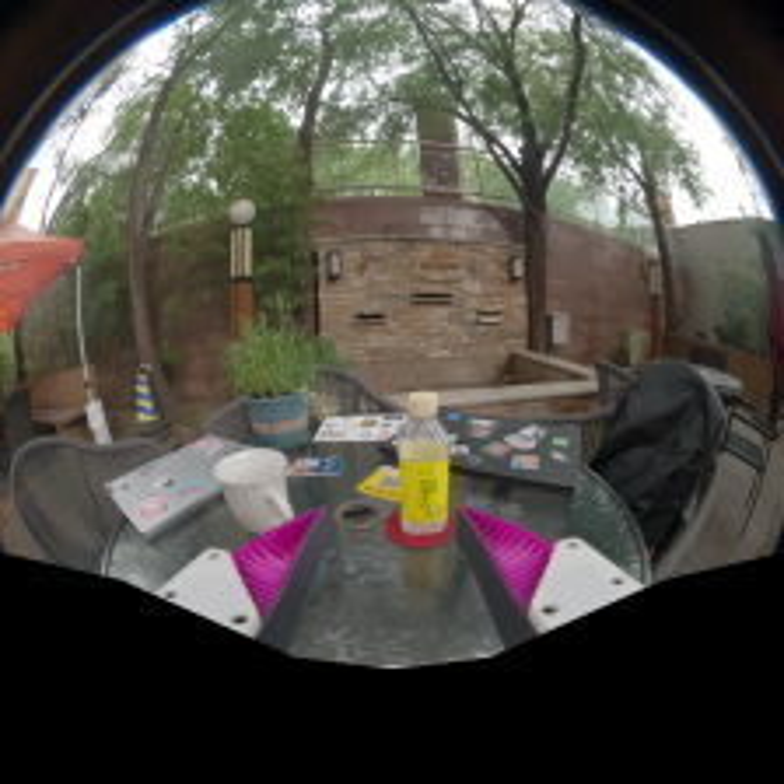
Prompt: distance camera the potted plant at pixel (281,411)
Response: ~0.530 m

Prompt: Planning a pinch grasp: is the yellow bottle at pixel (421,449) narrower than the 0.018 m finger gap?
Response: No

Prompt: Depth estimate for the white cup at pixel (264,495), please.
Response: ~0.275 m

